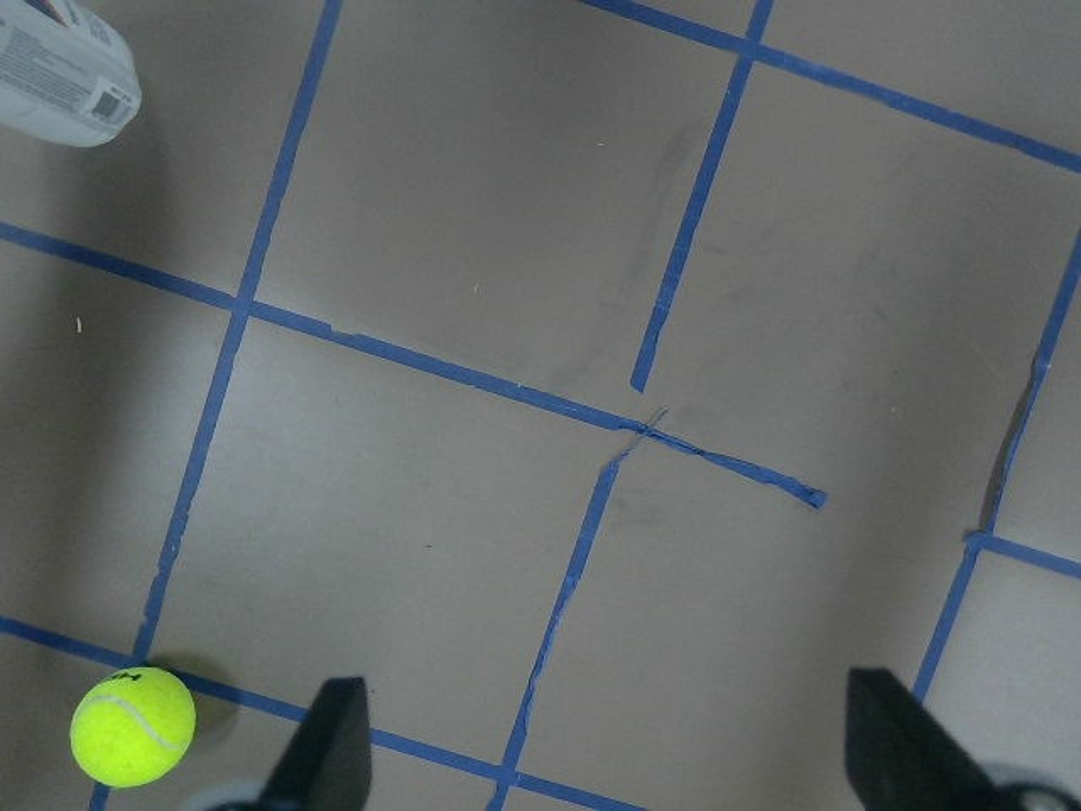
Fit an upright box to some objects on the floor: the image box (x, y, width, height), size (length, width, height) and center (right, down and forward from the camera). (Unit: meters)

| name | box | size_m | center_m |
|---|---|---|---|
| yellow tennis ball | [69, 667, 127, 120] | [0.059, 0.054, 0.064] | [-0.230, 0.181, 0.460] |

